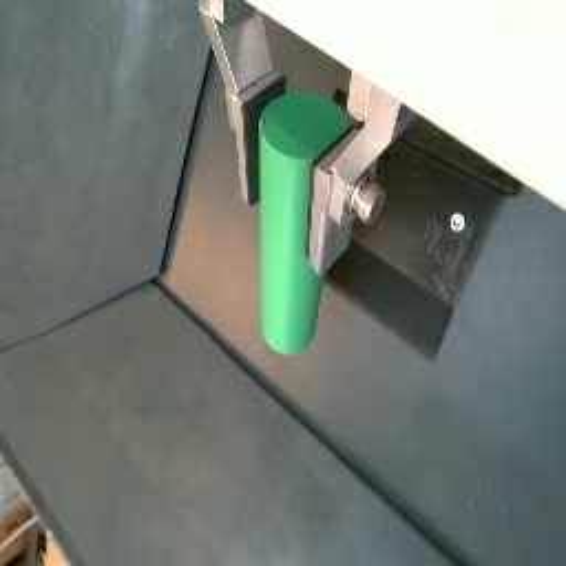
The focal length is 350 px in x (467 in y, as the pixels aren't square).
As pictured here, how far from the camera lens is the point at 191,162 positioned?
1.258 ft

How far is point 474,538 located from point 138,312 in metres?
0.381

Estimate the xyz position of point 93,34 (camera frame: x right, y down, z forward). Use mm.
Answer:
(-172, -176, 322)

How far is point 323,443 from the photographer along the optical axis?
0.338 metres

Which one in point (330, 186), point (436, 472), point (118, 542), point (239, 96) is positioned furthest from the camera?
point (118, 542)

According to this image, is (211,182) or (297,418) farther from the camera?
(211,182)

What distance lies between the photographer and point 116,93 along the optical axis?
1.123 ft

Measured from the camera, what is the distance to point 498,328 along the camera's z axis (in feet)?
0.863

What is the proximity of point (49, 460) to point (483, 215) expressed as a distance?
17.28 inches

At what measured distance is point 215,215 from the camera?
37.6cm

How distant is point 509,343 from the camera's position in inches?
10.26

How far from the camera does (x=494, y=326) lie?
26.4 cm

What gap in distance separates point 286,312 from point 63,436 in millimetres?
328

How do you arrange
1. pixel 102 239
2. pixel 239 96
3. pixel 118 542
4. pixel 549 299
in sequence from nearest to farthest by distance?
1. pixel 239 96
2. pixel 549 299
3. pixel 118 542
4. pixel 102 239

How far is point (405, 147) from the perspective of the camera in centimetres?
27.2

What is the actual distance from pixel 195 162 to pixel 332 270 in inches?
7.44

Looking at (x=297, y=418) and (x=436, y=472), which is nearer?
(x=436, y=472)

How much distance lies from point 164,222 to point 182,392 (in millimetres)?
146

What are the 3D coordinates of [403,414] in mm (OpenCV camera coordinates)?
(113, 88, 306)

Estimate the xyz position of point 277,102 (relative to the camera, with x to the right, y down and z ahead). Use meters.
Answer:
(0.000, -0.050, 0.128)

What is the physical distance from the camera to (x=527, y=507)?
0.268 metres

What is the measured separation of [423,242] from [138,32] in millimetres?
300

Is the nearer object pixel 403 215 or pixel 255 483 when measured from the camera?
pixel 403 215
